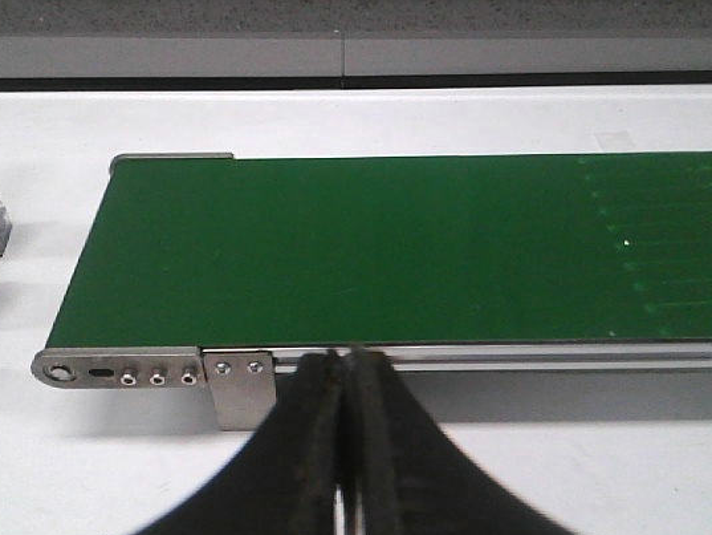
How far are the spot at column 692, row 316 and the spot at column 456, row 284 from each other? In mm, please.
116 mm.
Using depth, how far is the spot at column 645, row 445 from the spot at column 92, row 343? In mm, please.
292 mm.
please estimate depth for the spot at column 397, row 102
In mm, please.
588 mm.
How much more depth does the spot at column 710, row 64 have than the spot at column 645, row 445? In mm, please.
240 mm.
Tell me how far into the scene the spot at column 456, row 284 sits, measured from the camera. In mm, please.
345 mm.
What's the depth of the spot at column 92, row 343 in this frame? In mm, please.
316 mm.
